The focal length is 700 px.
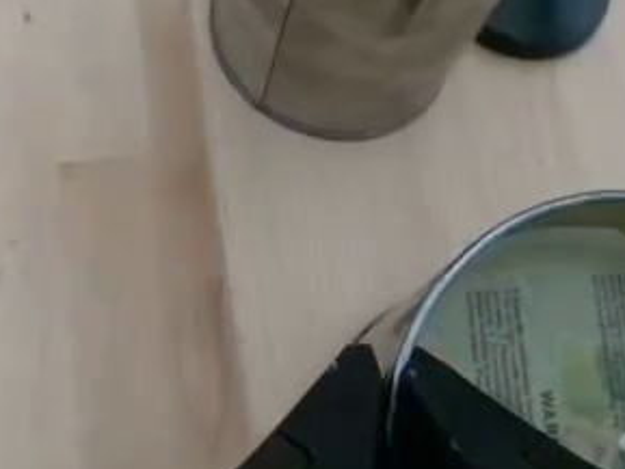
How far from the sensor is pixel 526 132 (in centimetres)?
22.5

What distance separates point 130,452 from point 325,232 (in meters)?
0.165

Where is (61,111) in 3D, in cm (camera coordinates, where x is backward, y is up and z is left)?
(-34.9, 6.1, 12.5)

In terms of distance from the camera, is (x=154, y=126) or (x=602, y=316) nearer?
(x=602, y=316)

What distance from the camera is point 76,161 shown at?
1.120 feet

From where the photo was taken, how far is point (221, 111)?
0.667 feet

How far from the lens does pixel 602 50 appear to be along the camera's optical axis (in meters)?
0.244

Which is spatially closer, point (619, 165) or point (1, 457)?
point (619, 165)

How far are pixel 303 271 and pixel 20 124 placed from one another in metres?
0.215

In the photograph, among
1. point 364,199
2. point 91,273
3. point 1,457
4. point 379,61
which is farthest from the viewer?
point 91,273

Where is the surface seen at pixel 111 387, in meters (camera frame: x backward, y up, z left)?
(-0.310, -0.069, 0.090)

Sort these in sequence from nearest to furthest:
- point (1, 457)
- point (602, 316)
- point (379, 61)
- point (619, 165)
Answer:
point (602, 316) < point (379, 61) < point (619, 165) < point (1, 457)

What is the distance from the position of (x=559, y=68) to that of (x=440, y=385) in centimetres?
18.0

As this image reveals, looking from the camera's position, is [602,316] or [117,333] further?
[117,333]

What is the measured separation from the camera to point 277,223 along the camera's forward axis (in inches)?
7.67

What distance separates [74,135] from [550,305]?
0.899 ft

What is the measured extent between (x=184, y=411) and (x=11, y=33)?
0.692ft

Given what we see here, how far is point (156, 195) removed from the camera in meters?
0.344

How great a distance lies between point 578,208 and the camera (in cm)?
12.8

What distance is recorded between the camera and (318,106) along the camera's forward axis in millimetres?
193

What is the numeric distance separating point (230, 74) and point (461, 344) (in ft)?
0.374

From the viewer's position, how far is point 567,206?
12.7 cm

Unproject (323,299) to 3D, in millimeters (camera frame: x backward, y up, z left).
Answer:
(-190, -18, -3)
